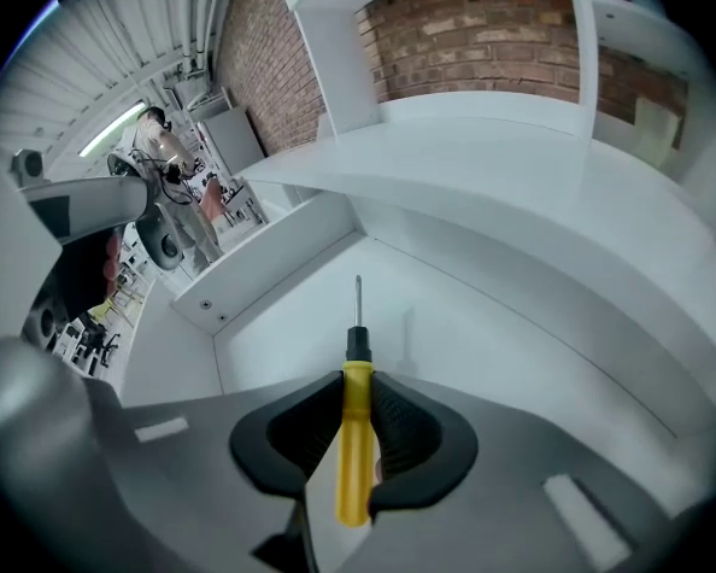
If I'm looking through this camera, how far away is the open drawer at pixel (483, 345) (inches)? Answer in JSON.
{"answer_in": 5.6}
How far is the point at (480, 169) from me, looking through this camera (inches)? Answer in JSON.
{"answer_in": 2.7}
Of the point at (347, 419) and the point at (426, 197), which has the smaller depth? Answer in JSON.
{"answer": "point at (426, 197)"}
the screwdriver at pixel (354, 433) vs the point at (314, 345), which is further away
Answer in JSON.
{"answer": "point at (314, 345)"}
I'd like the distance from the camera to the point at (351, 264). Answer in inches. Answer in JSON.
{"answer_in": 10.0}
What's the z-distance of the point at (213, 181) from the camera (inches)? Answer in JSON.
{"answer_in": 85.8}
